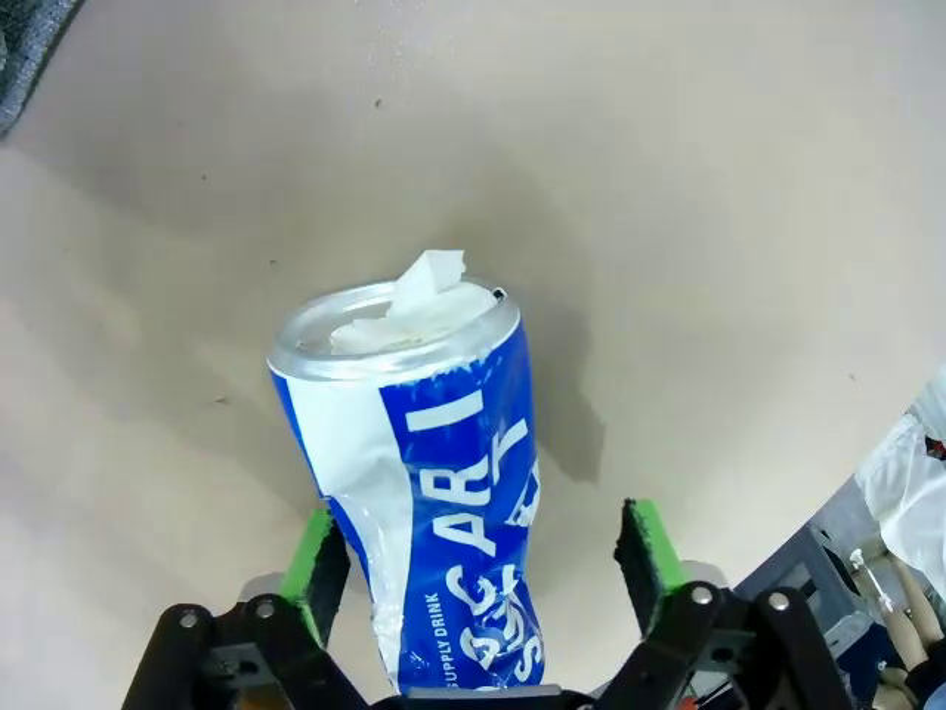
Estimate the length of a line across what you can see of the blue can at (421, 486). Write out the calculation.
Physical span: about 4.7 cm
Edge pixels: (321, 494), (538, 477)
Span in the image = sqrt((538 - 321)^2 + (494 - 477)^2) = 218 px
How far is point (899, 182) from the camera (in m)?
0.125
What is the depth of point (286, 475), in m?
0.151
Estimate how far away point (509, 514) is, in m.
0.111
